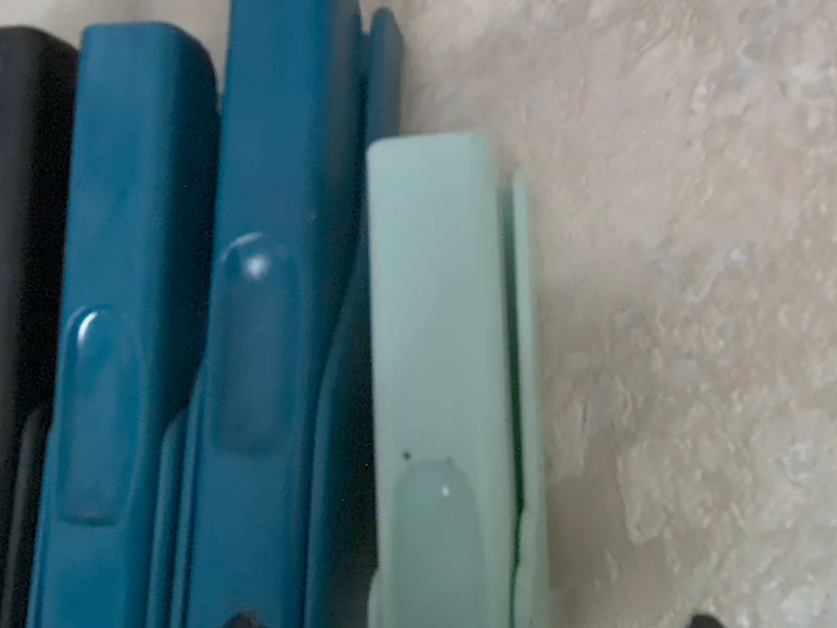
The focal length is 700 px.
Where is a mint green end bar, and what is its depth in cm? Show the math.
Location: (460, 606)
Endpoints: (377, 523), (545, 515)
Apparent size = sqrt((545 - 377)^2 + (523 - 515)^2) = 168 px
Real size: about 2.7 cm
Depth = focal length * real size / apparent size = 700 * 2.7 / 168 = 11.3 cm
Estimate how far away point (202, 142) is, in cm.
12.9
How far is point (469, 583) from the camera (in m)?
0.10
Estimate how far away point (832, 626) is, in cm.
12.4
